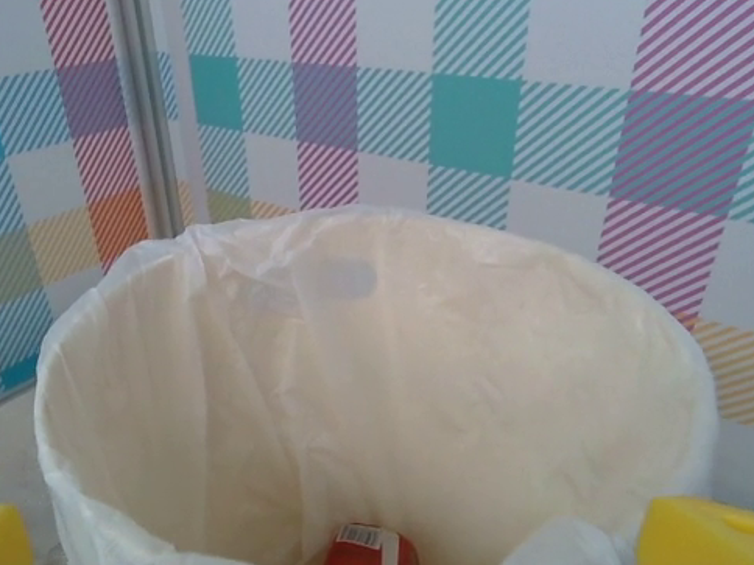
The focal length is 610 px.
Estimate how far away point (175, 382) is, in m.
0.340
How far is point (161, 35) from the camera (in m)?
0.785
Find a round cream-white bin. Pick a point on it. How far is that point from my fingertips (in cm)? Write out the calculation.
Where the fingertips would meet: pixel (331, 533), depth ≈ 9.3 cm
Round cream-white bin: pixel (142, 347), depth ≈ 31.7 cm
Ahead = object depth - fingertip depth = 31.7 - 9.3 = 22.4 cm
Right of the fingertips ≈ -9.4 cm
Down from the fingertips ≈ -1.2 cm
Straight-line distance = sqrt(ahead^2 + right^2 + down^2) = sqrt(22.4^2 + (-9.4)^2 + (-1.2)^2) = 24.3 cm
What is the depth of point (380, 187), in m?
0.661
